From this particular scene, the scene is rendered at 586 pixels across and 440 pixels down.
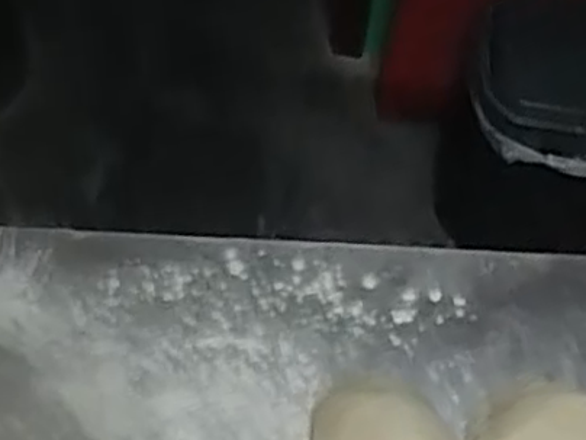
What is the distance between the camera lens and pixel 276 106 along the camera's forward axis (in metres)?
1.887

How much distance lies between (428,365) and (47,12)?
1.200m

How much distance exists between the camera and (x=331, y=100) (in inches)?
71.09

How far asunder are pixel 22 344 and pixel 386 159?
1265mm

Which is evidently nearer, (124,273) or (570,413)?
(570,413)

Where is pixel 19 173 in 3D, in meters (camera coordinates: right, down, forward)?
(-0.522, -0.087, 1.688)

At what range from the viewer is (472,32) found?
5.246 feet

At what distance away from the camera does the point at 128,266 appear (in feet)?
2.075

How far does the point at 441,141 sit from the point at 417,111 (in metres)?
0.074

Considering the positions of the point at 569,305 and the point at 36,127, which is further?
the point at 36,127

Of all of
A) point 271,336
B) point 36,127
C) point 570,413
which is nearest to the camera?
point 570,413

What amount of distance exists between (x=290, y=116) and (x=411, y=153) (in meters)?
0.254

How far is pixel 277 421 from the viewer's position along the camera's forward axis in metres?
0.573

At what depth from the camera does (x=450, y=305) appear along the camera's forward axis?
63.4cm

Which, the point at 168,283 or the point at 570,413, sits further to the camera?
the point at 168,283

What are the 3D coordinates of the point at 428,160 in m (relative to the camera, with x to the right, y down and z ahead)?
(0.256, -0.117, 1.767)

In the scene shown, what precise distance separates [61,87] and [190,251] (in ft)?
3.757

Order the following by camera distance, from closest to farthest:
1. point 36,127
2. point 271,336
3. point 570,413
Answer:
point 570,413 → point 271,336 → point 36,127

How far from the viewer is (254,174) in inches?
72.14

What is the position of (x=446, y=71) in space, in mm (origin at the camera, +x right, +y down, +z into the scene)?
(279, -274, 1686)

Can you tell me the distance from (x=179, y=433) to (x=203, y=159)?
1295 mm

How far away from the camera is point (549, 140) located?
136.4 centimetres

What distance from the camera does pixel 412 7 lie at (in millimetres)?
1646
